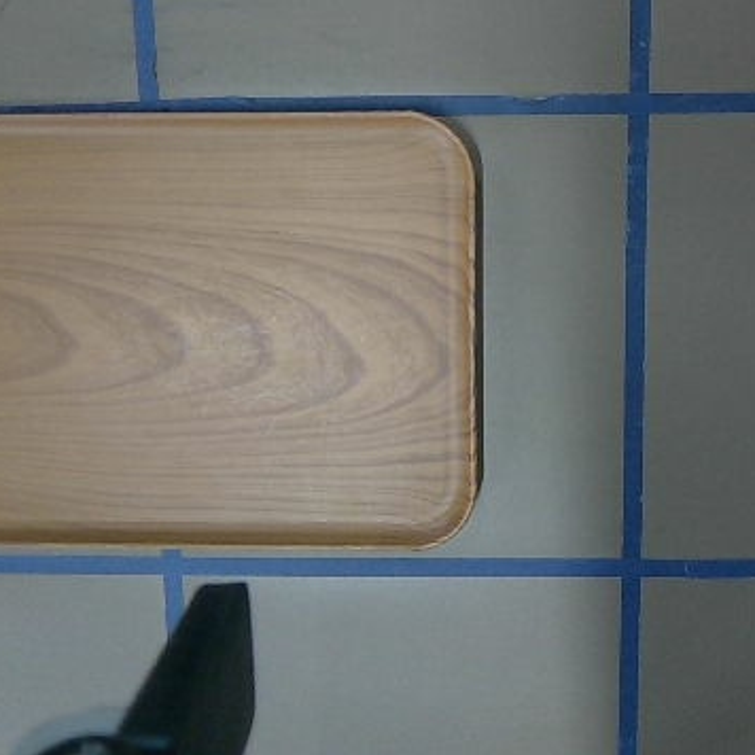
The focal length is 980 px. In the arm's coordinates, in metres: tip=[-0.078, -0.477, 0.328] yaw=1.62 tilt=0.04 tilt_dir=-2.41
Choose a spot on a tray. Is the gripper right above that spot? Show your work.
Tray: pixel (157, 327)
Where the gripper would land: (513, 307)
Offset right in the picture: about -0.183 m
Offset up in the picture: about -0.007 m
Picture right, in the arm's axes = (cos(yaw), sin(yaw)) = (cos(1.62), sin(1.62)) = (-0.049, 0.999)
Picture up, in the arm's axes = (-sin(yaw), cos(yaw)) = (-0.999, -0.049)
Move = offset right * picture right + offset up * picture up = -0.183 * (-0.049, 0.999) + (-0.007) * (-0.999, -0.049) = (0.016, -0.182) m
Target = tip + move = (-0.078, -0.477) + (0.016, -0.182) = (-0.062, -0.659) m
Length of the move = sqrt(0.016^2 + (-0.182)^2) = 0.183 m
Lined up (within 0.02 m)? 0.183 >= 0.02, so no
